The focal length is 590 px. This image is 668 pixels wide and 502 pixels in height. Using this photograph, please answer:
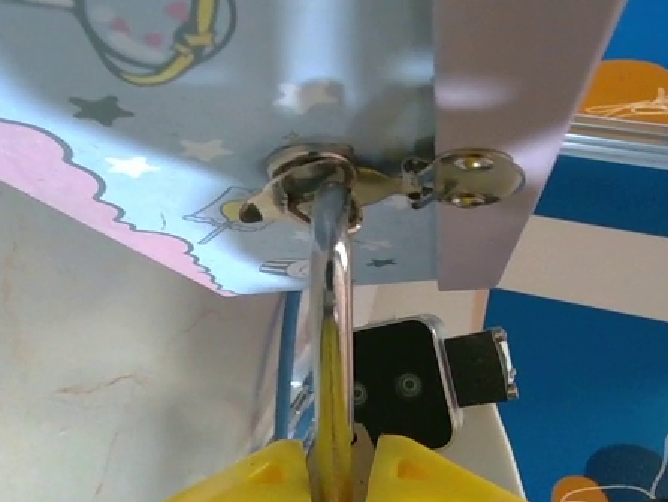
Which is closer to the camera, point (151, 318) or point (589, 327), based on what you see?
point (151, 318)

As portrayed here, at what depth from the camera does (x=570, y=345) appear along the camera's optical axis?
0.69 metres

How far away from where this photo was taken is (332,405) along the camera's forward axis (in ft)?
0.24

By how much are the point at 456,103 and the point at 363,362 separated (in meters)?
0.14

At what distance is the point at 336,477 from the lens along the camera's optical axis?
7.5cm

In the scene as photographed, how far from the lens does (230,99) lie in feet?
0.24

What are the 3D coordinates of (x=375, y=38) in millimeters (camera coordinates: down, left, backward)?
(-22, -4, -61)

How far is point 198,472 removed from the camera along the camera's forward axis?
0.25m

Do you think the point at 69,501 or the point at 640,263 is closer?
the point at 69,501

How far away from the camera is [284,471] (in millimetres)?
81

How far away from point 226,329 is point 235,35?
0.668ft

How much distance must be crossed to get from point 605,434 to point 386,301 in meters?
0.29

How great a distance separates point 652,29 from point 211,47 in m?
0.71

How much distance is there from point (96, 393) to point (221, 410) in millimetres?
105

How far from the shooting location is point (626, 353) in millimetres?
683

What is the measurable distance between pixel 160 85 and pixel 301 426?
1.195 feet

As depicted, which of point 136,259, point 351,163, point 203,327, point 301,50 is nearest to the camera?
point 301,50

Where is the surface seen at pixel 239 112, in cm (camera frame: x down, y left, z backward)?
(-1.8, 1.2, -7.5)

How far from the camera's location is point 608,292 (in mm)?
715

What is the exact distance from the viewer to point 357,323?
59.6 centimetres

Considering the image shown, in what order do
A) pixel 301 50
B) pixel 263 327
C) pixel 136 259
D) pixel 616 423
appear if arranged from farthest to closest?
pixel 616 423
pixel 263 327
pixel 136 259
pixel 301 50

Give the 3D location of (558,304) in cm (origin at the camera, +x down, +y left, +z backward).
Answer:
(6.5, -27.4, -71.6)
